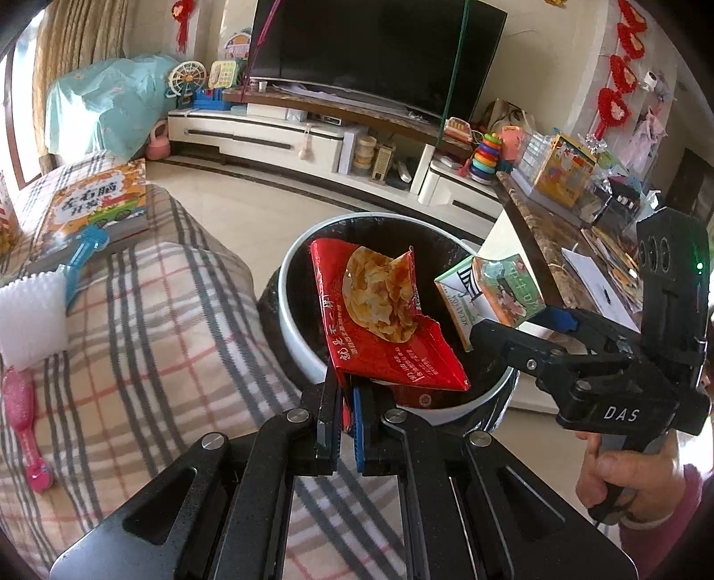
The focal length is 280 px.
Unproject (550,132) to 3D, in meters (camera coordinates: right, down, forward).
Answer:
(1.135, -0.879, 0.980)

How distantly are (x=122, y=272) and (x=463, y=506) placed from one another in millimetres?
263

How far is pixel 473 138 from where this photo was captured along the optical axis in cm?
99.7

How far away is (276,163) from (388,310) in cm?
137.2

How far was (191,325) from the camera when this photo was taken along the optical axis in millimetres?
162

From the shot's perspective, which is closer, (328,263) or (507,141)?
(328,263)

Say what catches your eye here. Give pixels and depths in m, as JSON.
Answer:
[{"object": "torn red snack bag", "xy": [378, 320], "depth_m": 0.110}, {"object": "bin", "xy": [290, 312], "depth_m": 0.176}]

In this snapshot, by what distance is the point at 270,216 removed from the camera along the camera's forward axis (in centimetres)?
110.9

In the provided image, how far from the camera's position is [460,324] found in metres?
0.141

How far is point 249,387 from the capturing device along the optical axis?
0.479ft

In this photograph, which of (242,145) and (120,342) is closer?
(120,342)

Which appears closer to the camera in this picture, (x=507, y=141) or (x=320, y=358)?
(x=320, y=358)

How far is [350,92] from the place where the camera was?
1.081 meters

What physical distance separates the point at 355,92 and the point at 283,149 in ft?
1.509

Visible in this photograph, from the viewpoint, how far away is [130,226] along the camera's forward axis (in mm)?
203

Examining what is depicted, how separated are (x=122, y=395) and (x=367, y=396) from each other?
15.5 centimetres

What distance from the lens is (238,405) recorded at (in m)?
0.141

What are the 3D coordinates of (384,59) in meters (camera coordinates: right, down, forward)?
(0.191, -1.069, 0.907)
